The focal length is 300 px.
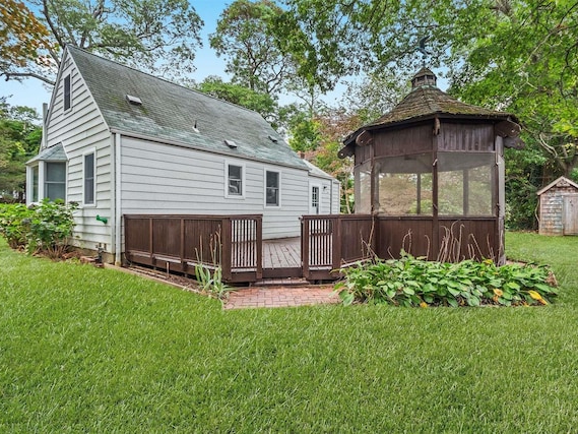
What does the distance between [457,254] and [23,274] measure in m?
7.38

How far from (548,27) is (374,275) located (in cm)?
835

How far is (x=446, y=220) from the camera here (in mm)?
5175

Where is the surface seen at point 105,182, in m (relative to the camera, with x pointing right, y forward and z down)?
(-3.97, 6.79, -0.75)

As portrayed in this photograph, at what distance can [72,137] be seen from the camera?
8.05 metres

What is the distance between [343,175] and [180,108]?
43.6ft

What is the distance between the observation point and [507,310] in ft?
11.7

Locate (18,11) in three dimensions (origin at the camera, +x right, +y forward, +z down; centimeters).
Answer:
(-260, 307, -198)

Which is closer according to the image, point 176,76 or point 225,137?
point 225,137

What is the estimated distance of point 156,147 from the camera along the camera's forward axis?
7.28 metres

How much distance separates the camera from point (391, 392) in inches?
83.9

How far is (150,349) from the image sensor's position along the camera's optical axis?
2809 millimetres

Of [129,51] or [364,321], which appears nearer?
[364,321]

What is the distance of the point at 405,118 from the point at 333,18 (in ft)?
9.67

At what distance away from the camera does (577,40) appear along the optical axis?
6.57 metres

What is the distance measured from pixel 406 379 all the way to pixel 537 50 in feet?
30.7

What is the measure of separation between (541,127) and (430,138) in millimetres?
9529

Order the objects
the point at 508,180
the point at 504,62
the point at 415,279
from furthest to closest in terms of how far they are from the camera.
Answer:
the point at 508,180
the point at 504,62
the point at 415,279

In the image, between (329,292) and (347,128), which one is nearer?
(329,292)

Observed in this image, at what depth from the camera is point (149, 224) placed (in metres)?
6.07

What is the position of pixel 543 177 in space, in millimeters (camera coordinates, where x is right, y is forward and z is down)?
(12573, 14439, -1949)

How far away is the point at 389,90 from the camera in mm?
16234

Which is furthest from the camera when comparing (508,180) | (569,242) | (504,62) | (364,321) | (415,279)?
(508,180)
